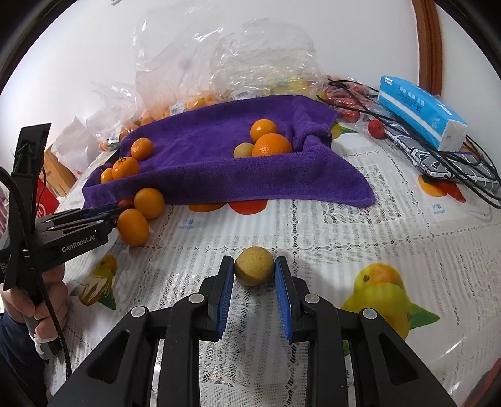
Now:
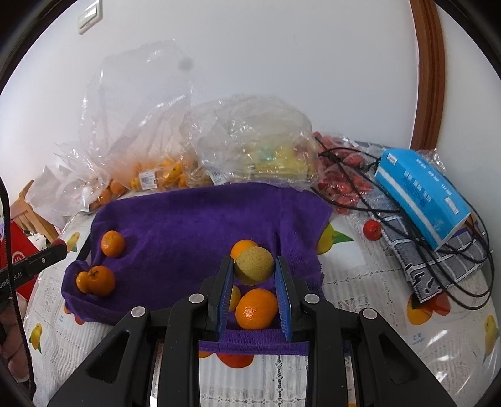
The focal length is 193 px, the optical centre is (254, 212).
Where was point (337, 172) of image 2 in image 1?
[343, 92]
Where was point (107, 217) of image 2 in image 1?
[137, 137]
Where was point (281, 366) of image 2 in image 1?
[296, 212]
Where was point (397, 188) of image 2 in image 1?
[396, 104]
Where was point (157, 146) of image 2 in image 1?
[188, 81]
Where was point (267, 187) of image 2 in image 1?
[283, 98]
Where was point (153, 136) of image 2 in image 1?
[187, 67]
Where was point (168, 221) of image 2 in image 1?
[195, 131]
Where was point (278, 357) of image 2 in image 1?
[292, 203]
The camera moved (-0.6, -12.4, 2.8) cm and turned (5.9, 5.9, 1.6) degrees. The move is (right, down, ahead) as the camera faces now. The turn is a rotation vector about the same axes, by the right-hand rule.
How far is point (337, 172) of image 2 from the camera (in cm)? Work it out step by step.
In image 1: (343, 92)
Lens distortion: too large to triangulate
Estimated depth ≈ 27.1 cm
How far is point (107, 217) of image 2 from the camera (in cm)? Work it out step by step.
In image 1: (137, 137)
Lens distortion: too large to triangulate
Estimated depth ≈ 28.2 cm
